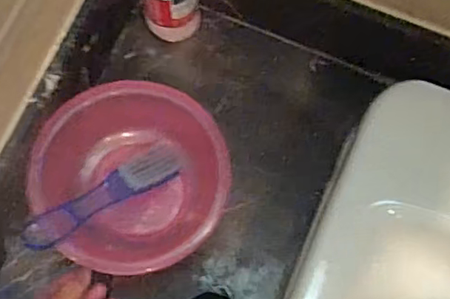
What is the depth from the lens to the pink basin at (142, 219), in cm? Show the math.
Edge pixels: (26, 177), (231, 177)
Real size parallel to the image plane ≈ 21.4 cm
Size in pixels = 231 - 26 = 205 px
Focal length ≈ 570 px
Depth = focal length · real size / size in pixels = 570 · 21.4 / 205 = 59.5 cm
